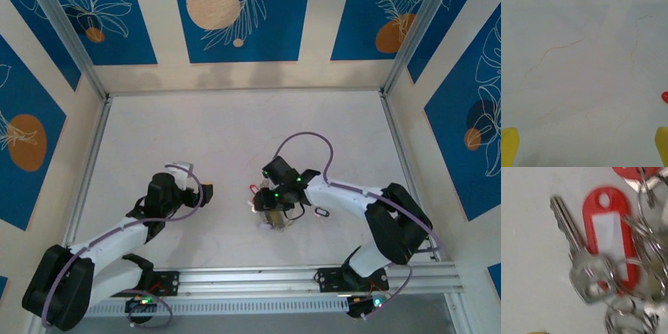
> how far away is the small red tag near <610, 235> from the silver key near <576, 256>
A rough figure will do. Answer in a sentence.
The direct distance between the silver key near <576, 256> and the small red tag near <610, 235> works out to 2 cm.
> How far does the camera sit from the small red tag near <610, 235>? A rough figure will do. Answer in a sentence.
Along the camera's viewing axis, the small red tag near <610, 235> is 13 cm out.
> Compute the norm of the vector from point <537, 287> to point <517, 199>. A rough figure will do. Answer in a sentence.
The real-world distance between point <537, 287> and point <517, 199> is approximately 5 cm.
